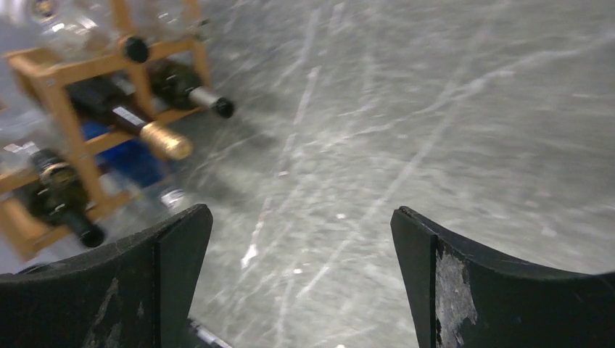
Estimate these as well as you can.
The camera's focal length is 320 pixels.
you're the gripper. is the wine rack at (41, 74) less than 840 millimeters from your fingertips?
Answer: yes
Is the gripper going to be short of the wine bottle at (178, 87) even after moving 140 millimeters in the direction it points?
Answer: yes
Tell me whether the wine bottle at (178, 87) is left or right of the end effector.
Answer: left
